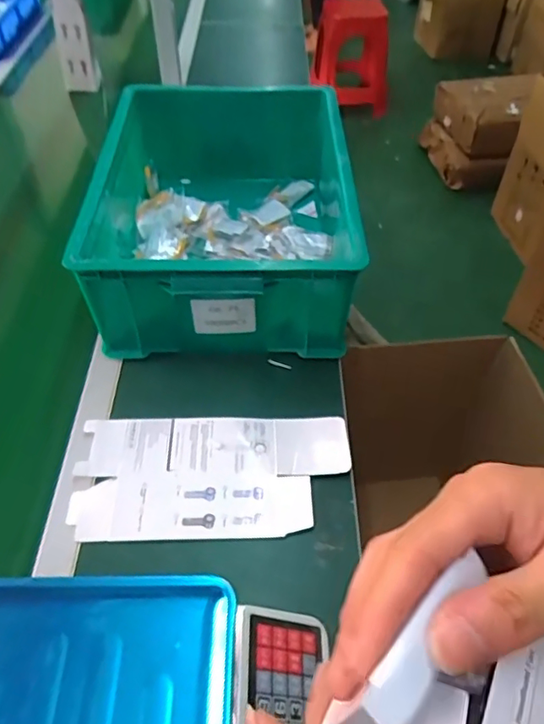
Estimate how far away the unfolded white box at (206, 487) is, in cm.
63.4
